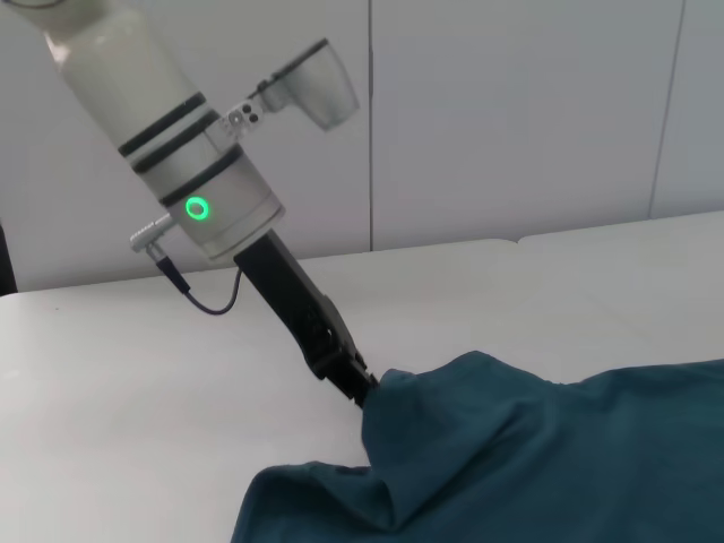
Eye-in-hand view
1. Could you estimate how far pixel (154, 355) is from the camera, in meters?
0.610 meters from the camera.
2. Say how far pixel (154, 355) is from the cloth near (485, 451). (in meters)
About 0.309 meters.
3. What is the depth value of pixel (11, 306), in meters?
It's roughly 0.710 meters from the lens.
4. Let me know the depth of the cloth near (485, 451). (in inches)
Somewhere near 18.4 inches.
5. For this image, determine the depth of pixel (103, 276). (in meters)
That's 0.776 meters.
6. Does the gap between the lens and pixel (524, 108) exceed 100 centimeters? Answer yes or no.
no
